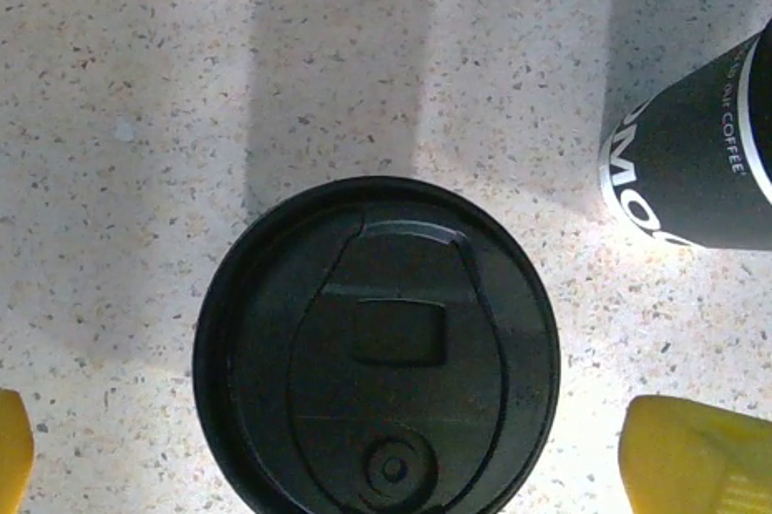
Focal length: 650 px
### How far is the dark printed cup at 713,150 from my fingertips?
a. 114 millimetres b. 171 millimetres c. 76 millimetres
b

### How far is it, along the gripper's heading, from the fingertips to the takeout coffee at 376,363?
a. 39 millimetres b. 14 millimetres c. 24 millimetres
a

### Left or right of the gripper: the takeout coffee at 376,363?
a. right b. left
a

